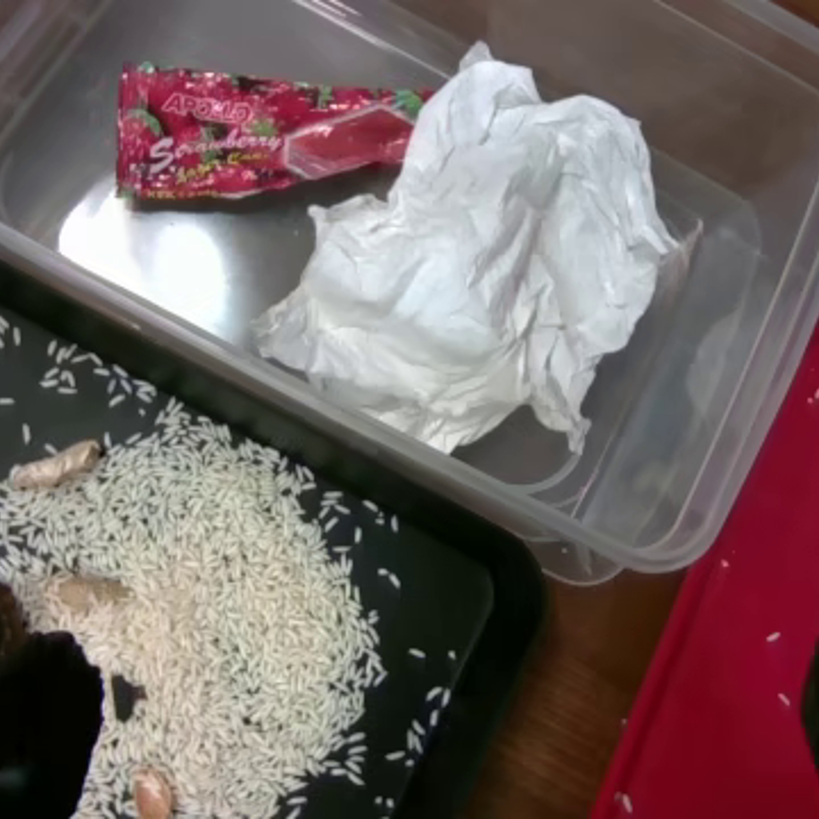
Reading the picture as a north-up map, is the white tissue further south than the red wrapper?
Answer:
yes
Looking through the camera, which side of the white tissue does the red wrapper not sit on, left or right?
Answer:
right
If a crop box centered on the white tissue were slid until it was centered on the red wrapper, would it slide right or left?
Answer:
left
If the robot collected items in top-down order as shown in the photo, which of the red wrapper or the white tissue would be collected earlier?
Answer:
the red wrapper
